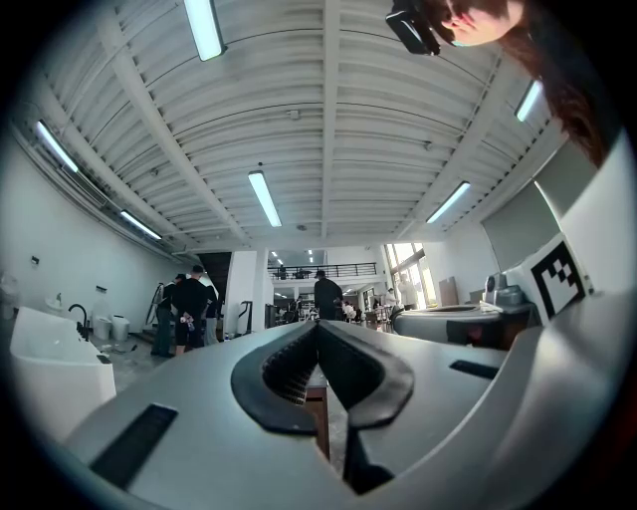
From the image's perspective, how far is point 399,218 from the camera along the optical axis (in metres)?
2.86

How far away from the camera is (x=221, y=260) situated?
3.83 metres

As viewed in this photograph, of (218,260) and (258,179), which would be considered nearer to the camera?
(258,179)

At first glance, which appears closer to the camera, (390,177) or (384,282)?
(390,177)

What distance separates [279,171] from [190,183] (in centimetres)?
127.3

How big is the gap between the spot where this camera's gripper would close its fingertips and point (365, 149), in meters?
2.06

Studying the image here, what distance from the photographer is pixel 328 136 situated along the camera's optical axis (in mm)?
1315

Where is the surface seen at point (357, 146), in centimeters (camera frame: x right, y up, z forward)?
(50.9, 125.6, 156.0)

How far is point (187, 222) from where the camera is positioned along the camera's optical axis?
8.714 feet

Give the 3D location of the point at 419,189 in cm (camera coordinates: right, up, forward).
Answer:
(180.2, 105.9, 218.5)

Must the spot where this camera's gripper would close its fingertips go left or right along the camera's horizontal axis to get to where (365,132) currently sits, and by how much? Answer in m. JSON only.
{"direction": "right", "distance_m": 0.560}

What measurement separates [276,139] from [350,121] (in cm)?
84.6

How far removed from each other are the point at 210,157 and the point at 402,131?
2.38 meters

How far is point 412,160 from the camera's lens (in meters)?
1.68

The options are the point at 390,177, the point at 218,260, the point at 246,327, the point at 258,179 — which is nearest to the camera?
the point at 258,179

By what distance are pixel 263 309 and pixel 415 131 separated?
3.90 meters

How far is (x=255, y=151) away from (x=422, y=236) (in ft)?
13.95

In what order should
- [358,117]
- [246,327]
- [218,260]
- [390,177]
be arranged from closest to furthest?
[358,117], [390,177], [246,327], [218,260]

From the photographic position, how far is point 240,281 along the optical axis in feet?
11.42

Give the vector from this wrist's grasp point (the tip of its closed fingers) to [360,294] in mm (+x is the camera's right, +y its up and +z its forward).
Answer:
(1758, -1661, 5480)

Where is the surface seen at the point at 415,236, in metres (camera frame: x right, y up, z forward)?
(2.678, 0.379, 3.567)

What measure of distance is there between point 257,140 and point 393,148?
65.26 inches

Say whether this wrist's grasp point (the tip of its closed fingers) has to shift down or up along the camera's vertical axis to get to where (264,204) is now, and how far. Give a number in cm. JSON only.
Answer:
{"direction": "up", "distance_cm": 70.7}

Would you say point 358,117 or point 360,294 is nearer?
point 358,117

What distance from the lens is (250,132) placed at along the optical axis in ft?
4.32

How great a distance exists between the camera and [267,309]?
3.52m

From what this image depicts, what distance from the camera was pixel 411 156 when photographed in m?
1.62
